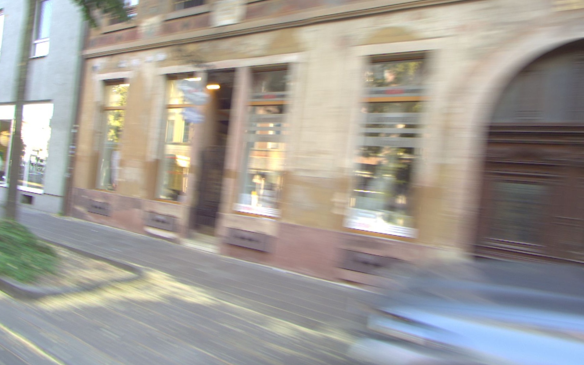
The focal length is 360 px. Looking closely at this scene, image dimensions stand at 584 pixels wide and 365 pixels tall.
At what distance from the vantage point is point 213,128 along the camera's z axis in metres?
8.44

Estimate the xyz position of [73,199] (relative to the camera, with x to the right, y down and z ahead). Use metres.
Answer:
(-6.23, 0.46, 9.87)

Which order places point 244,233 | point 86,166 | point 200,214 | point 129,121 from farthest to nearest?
point 86,166, point 129,121, point 200,214, point 244,233

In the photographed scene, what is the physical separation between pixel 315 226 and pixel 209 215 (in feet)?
9.50

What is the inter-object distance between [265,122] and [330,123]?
4.98 ft

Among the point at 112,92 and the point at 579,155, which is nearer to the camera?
the point at 579,155

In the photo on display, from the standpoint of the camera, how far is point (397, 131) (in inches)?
240

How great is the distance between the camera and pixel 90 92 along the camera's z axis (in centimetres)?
1001

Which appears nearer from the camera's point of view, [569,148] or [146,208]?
[569,148]

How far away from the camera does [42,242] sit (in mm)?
6072

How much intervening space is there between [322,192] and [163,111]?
467cm

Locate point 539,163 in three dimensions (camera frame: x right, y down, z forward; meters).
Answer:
(3.40, -0.25, 5.10)

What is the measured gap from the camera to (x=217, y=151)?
844 centimetres

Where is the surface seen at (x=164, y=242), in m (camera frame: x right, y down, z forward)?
(-2.92, 1.32, 7.91)

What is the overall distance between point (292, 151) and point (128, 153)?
473 centimetres

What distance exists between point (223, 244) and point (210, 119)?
289cm

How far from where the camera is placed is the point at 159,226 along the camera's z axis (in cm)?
810

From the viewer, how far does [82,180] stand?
32.2 feet

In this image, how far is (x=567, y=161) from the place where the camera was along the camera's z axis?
5.06 metres

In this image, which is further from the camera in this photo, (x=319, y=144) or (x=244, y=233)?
(x=244, y=233)

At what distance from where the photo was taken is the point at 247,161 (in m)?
7.69

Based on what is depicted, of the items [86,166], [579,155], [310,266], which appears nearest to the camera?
[579,155]

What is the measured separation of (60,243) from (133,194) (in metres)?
2.31
